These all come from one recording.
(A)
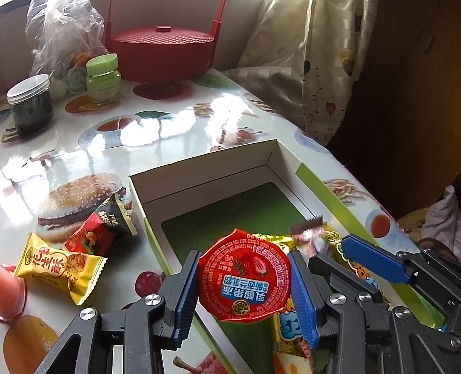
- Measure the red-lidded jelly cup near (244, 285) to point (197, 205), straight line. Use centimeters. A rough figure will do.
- ~10 cm.
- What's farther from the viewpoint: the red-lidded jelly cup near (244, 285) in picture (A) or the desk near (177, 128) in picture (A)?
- The desk.
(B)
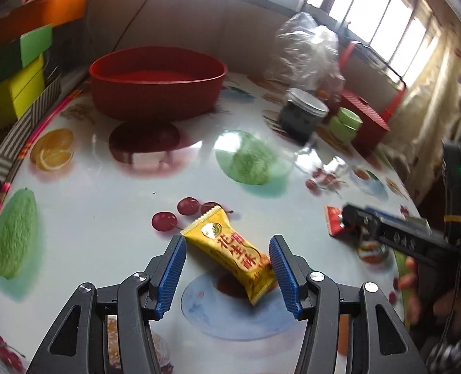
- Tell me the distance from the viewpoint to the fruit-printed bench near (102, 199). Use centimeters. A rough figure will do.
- ~14 cm.
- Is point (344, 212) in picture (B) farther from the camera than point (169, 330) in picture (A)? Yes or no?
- Yes.
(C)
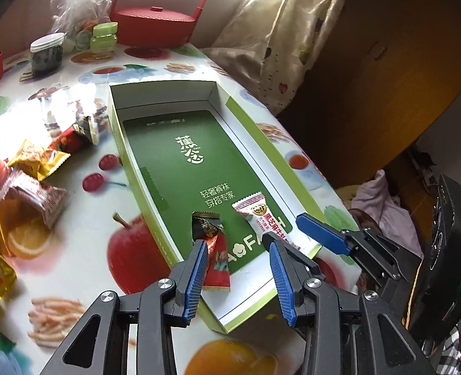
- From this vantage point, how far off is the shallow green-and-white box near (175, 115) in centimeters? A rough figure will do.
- ~23 cm.
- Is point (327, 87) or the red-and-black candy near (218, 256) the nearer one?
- The red-and-black candy near (218, 256).
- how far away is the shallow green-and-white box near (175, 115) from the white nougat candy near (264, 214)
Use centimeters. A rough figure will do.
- ~16 cm.
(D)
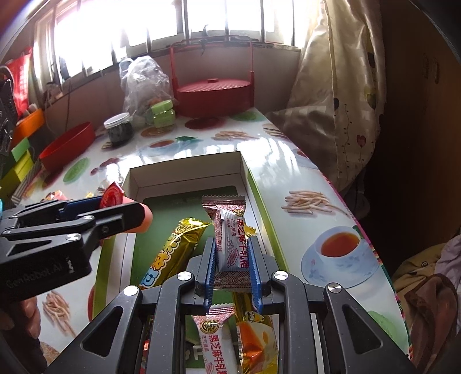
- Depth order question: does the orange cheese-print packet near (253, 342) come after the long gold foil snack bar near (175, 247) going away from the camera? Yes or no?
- No.
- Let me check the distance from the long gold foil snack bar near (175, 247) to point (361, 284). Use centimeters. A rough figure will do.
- ~17 cm.
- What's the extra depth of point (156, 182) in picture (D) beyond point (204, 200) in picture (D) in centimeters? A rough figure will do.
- ~9 cm.
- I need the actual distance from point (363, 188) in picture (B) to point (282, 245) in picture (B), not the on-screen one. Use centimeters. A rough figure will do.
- ~26 cm.
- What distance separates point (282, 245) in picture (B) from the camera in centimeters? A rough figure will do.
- ~10 cm.
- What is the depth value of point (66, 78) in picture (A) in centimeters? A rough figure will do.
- ~26 cm.
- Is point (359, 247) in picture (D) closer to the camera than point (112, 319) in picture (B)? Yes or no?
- No.
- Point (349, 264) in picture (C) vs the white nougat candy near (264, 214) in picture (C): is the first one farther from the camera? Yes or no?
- Yes.
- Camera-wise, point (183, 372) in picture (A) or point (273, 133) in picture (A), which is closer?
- Point (183, 372) in picture (A).
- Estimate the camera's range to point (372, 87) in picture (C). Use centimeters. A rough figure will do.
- ~61 cm.
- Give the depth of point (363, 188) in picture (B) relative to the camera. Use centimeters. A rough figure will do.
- ~27 cm.
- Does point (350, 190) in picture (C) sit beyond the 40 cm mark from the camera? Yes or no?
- Yes.
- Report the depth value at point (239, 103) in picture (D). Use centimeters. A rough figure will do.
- ~42 cm.
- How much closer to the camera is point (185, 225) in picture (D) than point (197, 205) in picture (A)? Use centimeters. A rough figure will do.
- 3 cm.
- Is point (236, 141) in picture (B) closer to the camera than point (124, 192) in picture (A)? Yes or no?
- No.
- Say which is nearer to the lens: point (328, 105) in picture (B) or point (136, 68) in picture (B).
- Point (136, 68) in picture (B).
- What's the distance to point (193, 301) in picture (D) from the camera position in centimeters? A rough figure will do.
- ~7 cm.
